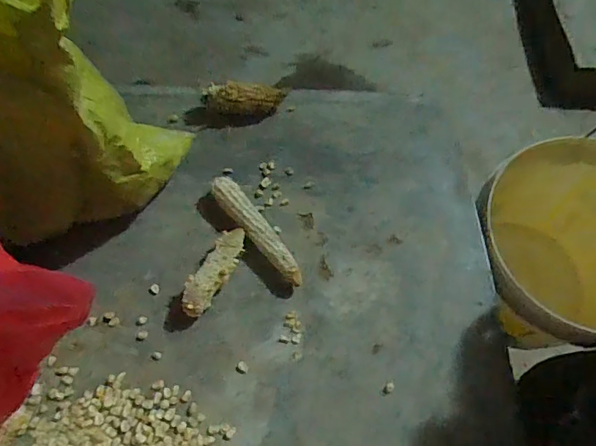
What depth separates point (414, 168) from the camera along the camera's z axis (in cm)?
63.5

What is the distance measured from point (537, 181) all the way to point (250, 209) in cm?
45.2

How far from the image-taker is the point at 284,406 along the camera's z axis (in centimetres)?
46.9

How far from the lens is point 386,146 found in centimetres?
64.3

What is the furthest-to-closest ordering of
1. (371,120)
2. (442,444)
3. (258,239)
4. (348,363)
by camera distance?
(371,120), (258,239), (348,363), (442,444)

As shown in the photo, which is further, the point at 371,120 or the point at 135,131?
the point at 371,120

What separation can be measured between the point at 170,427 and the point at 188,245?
210 millimetres

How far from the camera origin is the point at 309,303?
1.709 feet

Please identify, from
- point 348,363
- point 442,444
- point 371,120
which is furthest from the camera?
point 371,120

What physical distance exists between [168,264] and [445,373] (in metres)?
0.335

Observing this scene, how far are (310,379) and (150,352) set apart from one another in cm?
17.3

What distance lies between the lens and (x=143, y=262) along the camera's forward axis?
55.8 centimetres

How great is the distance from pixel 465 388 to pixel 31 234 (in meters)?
0.500

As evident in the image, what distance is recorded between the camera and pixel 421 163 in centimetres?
63.9

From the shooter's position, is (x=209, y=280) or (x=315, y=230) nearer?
(x=209, y=280)

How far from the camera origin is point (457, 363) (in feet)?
1.610

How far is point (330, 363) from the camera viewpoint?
0.488m

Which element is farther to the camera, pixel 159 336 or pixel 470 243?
pixel 470 243

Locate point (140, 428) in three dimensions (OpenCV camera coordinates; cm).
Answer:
(-15.4, 20.0, 45.4)

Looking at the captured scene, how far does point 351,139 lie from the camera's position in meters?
0.655

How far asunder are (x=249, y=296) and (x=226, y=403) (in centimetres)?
11.6

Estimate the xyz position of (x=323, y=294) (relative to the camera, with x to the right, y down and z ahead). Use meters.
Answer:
(0.029, 0.080, 0.526)

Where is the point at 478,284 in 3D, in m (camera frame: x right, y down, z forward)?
(0.211, 0.072, 0.544)
